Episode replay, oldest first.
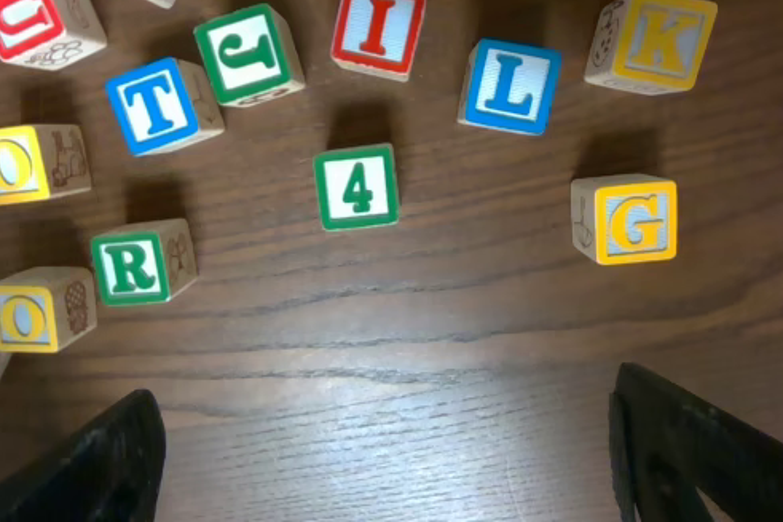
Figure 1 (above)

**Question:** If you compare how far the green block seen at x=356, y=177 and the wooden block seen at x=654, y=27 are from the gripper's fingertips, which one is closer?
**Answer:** the green block

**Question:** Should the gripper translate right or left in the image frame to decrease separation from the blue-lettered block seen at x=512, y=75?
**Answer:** right

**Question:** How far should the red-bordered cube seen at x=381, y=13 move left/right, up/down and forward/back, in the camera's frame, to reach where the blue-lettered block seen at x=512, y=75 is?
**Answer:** 4.7 centimetres to the right, 2.2 centimetres down, 0.1 centimetres forward

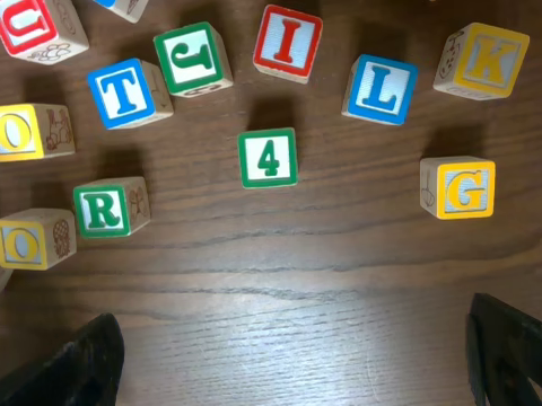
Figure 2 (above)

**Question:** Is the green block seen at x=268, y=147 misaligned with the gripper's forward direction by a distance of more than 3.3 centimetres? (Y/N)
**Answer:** N

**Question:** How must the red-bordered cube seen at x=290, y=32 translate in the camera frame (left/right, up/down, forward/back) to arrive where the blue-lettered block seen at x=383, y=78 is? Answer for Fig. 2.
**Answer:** 4.6 centimetres to the right, 2.2 centimetres down, 0.2 centimetres forward

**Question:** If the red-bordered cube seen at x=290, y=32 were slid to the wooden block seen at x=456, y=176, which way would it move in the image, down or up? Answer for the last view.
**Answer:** down

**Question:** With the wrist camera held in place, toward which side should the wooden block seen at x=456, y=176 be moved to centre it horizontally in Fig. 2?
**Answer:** left

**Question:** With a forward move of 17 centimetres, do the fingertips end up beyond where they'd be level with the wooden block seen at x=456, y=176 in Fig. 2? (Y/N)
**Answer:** Y

